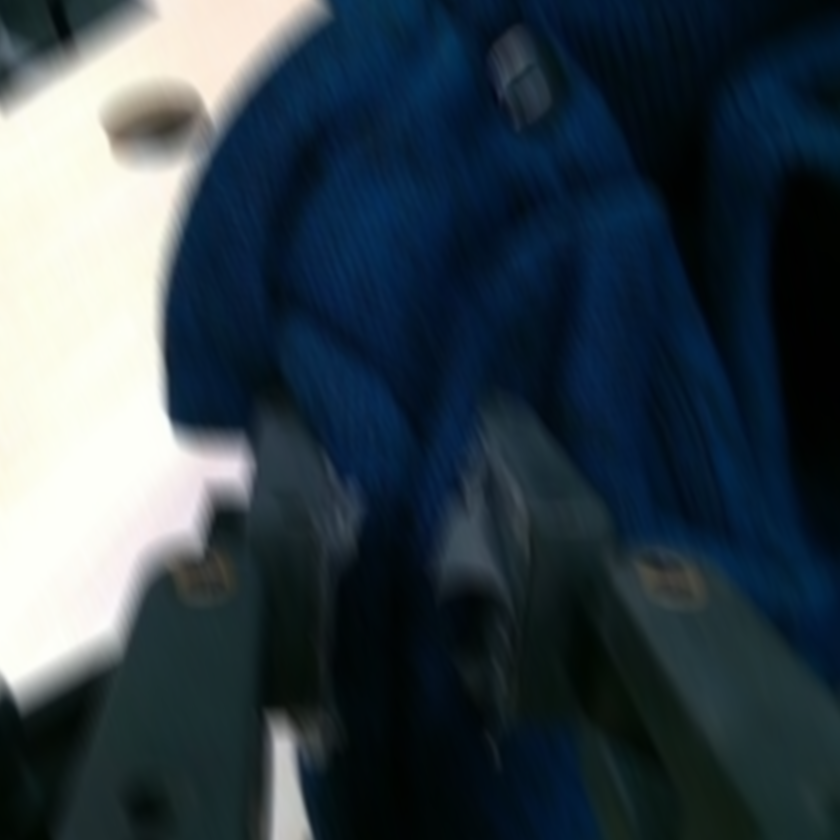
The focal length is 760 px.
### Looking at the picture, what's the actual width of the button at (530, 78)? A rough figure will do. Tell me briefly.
12 mm, roughly.

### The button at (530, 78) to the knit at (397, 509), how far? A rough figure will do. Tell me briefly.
~76 mm

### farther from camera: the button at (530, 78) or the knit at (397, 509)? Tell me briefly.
The button sits farther back.

